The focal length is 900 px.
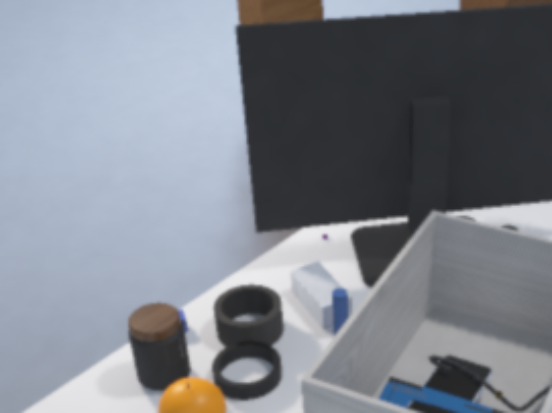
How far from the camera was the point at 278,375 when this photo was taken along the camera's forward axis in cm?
121.2

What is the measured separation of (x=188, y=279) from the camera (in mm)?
2542

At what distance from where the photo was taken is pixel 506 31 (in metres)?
1.264

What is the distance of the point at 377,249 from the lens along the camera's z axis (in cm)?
145.9

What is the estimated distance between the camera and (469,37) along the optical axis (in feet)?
4.147

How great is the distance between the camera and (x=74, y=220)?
2844mm

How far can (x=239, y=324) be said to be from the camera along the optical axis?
1.262 m

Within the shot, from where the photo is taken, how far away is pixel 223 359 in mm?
1247

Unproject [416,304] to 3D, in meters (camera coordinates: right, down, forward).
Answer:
(0.199, 0.138, 1.257)

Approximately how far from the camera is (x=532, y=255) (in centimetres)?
119.1
